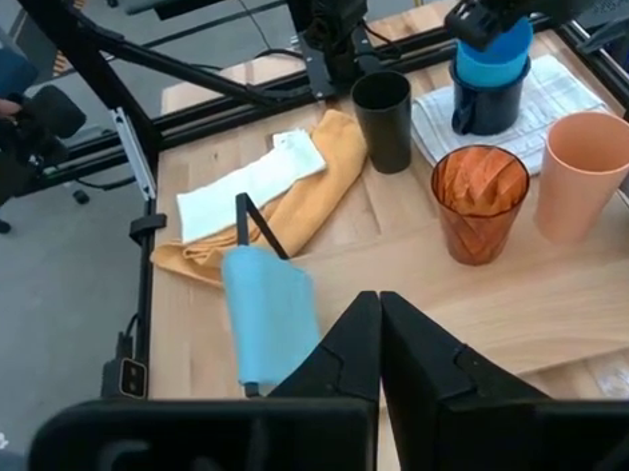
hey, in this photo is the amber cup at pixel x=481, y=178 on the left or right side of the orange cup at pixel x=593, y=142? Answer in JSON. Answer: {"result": "left"}
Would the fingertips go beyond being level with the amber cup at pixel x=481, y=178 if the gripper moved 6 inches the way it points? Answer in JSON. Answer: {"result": false}
